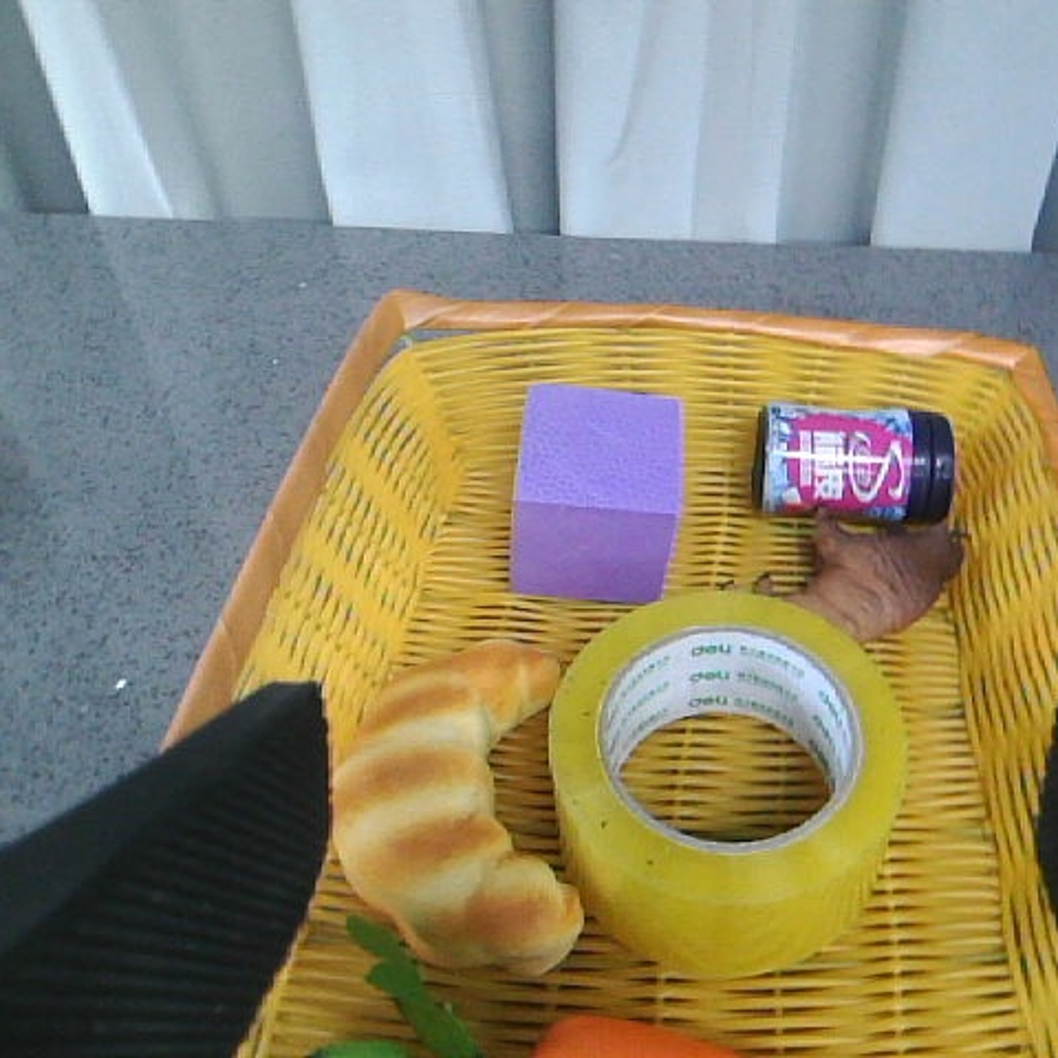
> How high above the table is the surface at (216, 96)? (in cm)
5.6
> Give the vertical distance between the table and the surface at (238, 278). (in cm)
0.0
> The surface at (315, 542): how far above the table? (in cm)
6.0
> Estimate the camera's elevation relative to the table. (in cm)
34.2
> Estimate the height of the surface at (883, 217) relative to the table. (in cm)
1.8
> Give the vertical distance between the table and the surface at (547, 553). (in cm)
3.9
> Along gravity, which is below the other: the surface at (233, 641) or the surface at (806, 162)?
surface at (806, 162)
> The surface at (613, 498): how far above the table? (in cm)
6.6
